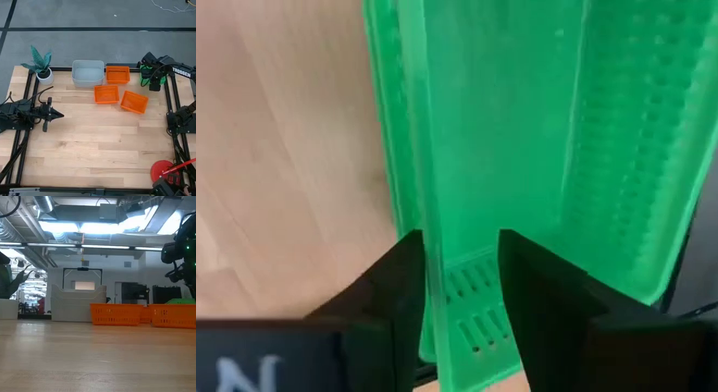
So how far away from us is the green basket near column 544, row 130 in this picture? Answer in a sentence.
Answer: The camera sees the green basket near column 544, row 130 at a depth of 208 millimeters.
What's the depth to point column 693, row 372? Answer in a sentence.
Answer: The range from the camera to point column 693, row 372 is 40 millimeters.
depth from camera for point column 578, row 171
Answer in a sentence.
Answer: The picture puts point column 578, row 171 at a depth of 226 millimeters.
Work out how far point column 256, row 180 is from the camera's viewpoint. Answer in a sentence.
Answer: Point column 256, row 180 is at a depth of 159 millimeters.
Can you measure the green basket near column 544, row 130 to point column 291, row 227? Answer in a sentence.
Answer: The segment joining the green basket near column 544, row 130 and point column 291, row 227 has a length of 150 millimeters.
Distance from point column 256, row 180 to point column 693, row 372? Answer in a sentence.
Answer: The 3D distance between point column 693, row 372 and point column 256, row 180 comes to 172 millimeters.
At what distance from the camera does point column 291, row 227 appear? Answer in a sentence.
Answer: From where the picture was taken, point column 291, row 227 is about 178 millimeters away.
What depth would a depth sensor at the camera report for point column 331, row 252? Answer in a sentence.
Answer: Looking through the camera, point column 331, row 252 is about 195 millimeters away.
